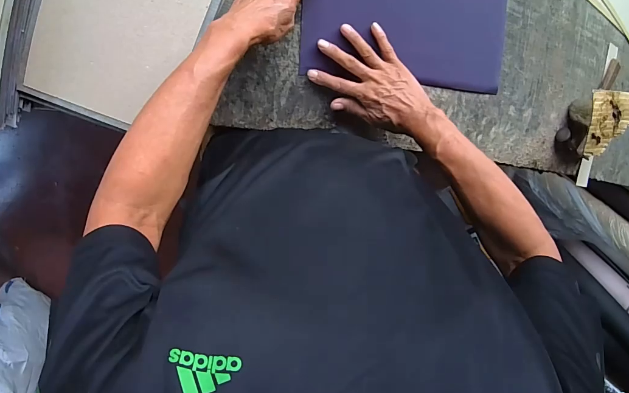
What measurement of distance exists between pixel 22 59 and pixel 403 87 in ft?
1.75

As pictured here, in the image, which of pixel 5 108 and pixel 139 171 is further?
pixel 5 108

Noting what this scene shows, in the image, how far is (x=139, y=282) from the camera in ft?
0.82

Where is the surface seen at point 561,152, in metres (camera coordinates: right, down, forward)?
(0.495, -0.073, 0.618)

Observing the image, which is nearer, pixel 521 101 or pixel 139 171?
pixel 139 171

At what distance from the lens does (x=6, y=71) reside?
360mm

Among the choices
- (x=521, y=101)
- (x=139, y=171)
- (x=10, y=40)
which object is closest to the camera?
(x=139, y=171)

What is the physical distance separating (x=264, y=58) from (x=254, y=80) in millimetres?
35

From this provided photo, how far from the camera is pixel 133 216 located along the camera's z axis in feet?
0.97

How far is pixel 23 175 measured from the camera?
1.25 metres

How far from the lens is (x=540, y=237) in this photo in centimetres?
34.6

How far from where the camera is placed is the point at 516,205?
1.219ft

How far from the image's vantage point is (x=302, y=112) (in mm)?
525

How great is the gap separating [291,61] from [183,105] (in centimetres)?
21.5

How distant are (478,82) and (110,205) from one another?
54.1cm

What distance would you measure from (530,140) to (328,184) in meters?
0.50

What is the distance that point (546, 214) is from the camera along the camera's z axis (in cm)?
140.5

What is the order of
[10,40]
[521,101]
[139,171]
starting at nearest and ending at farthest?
[139,171] → [10,40] → [521,101]

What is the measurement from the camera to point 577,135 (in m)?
0.59

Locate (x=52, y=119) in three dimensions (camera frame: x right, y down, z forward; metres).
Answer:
(-1.047, -0.295, 1.214)

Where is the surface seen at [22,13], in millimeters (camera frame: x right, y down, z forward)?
(-386, -242, 341)

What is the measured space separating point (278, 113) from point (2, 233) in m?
1.65
